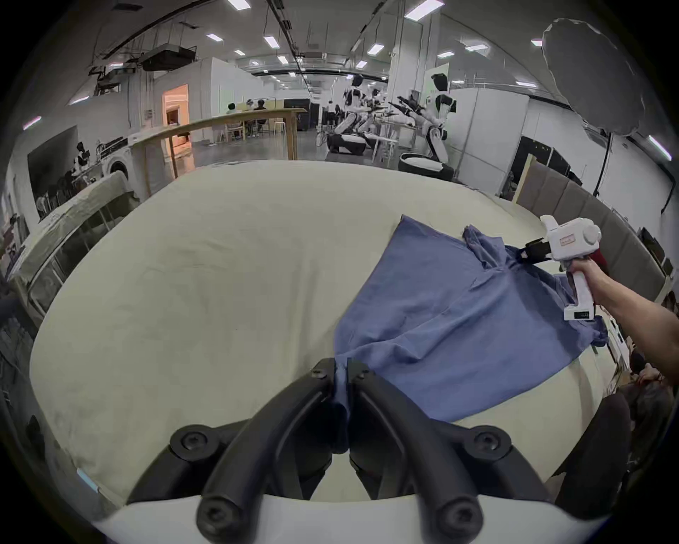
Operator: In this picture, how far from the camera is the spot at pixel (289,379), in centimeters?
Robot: approx. 17.9 cm
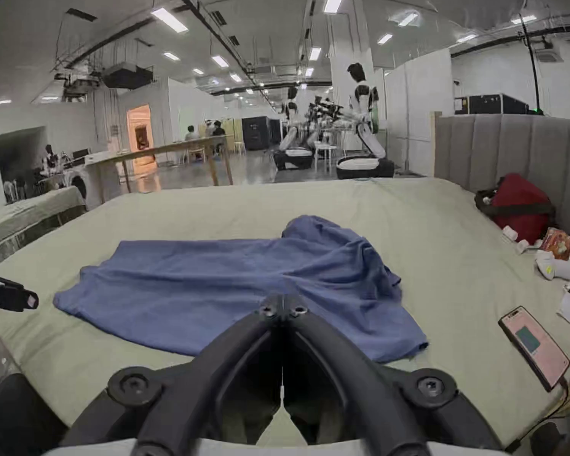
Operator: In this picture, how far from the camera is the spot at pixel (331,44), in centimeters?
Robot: approx. 436.7 cm
